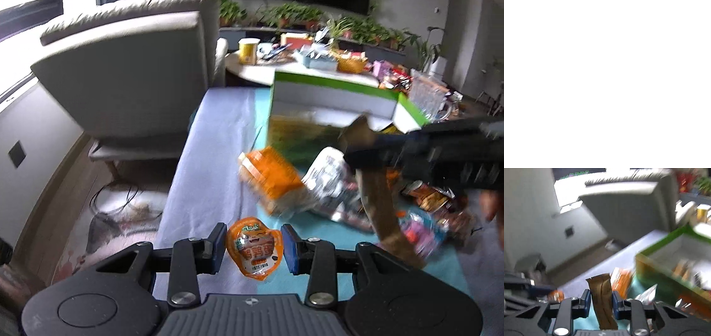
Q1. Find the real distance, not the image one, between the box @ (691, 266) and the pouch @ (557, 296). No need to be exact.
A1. 31 cm

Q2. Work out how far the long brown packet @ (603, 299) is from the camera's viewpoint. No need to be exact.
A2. 12 cm

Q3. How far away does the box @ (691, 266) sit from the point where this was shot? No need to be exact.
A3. 29 cm

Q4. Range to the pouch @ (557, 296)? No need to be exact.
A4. 20 cm

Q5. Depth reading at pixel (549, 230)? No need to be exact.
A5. 110 cm

